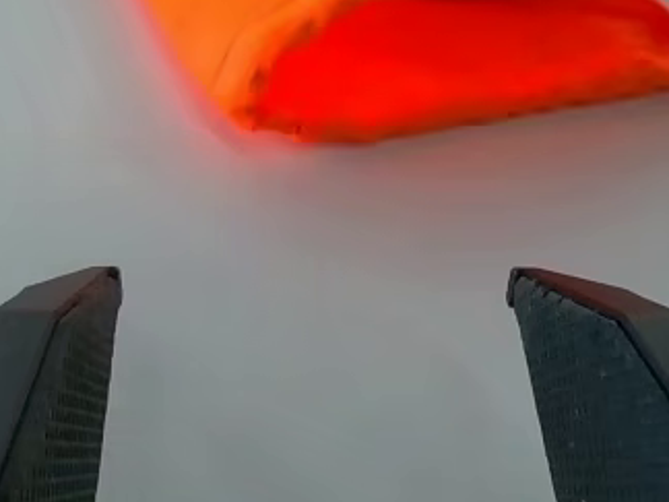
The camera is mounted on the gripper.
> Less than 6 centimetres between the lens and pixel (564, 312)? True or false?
false
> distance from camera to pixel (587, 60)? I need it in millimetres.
The depth is 212 millimetres.
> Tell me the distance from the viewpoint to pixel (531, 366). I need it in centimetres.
Estimated at 10.3 centimetres.
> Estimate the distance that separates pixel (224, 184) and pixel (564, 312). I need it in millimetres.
approx 101 millimetres
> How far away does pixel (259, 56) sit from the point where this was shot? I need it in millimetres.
170 millimetres.
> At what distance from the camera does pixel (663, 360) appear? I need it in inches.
About 3.0 inches from the camera.
